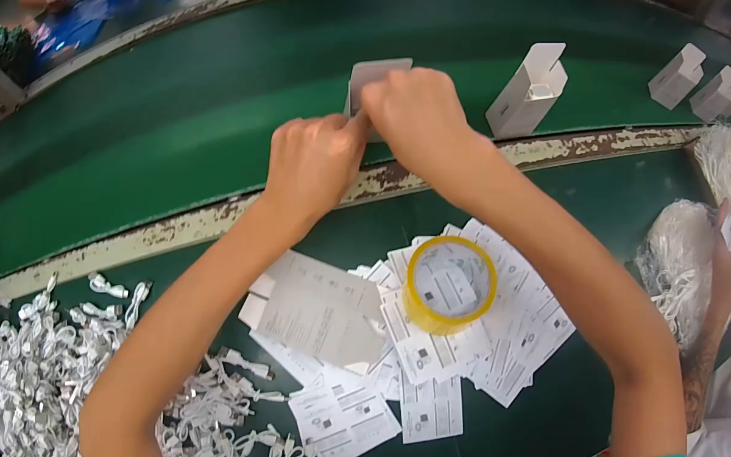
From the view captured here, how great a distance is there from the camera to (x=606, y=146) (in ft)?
1.616

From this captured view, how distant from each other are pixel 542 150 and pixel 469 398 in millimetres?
344

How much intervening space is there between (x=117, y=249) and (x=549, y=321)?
55.5cm

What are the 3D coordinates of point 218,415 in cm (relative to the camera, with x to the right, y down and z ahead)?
(-15.7, 20.3, 34.8)

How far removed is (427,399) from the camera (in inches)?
15.08

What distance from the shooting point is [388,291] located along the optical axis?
1.338 feet

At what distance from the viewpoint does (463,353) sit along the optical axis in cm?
37.9

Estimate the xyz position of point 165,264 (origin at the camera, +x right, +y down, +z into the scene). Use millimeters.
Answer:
(-249, 41, 420)

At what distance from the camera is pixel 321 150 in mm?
322

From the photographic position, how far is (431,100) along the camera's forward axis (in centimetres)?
30.1

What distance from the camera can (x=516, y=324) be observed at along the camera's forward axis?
39.6 centimetres

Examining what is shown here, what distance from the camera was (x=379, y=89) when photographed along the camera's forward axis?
30.7cm

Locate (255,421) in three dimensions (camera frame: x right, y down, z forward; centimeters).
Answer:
(-11.8, 21.3, 36.2)

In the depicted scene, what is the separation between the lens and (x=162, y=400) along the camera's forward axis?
0.790ft

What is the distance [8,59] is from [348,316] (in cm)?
83.0

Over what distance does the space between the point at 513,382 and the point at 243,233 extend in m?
0.335

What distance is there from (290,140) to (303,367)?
23.9 cm
